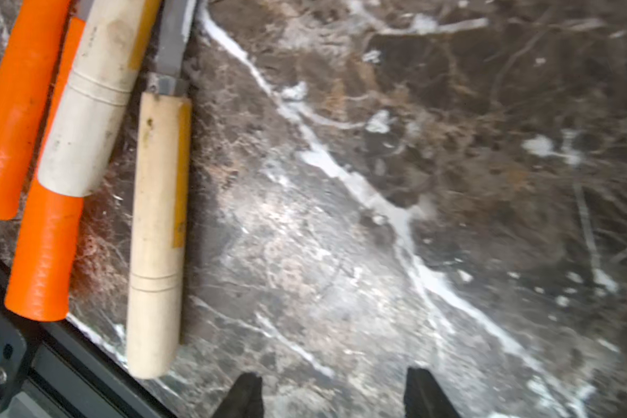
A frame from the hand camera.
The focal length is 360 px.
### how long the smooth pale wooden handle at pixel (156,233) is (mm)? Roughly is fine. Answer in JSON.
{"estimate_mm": 125}

